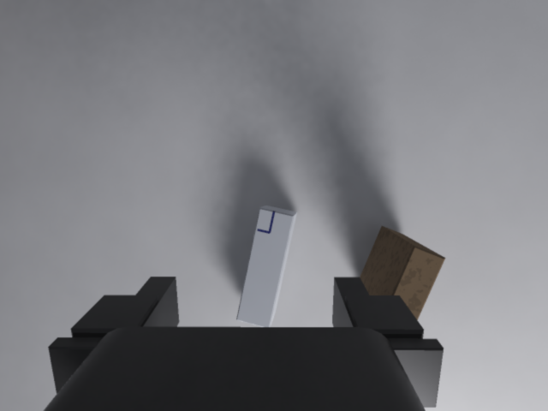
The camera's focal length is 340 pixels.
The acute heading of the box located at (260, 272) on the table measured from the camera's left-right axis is 78 deg.
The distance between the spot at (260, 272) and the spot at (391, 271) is 3.3 inches.
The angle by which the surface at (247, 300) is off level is 0 deg.
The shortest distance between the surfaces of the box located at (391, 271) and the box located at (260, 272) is 2.1 inches.
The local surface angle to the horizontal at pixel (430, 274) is 0 deg.
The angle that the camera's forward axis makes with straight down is 8 deg.
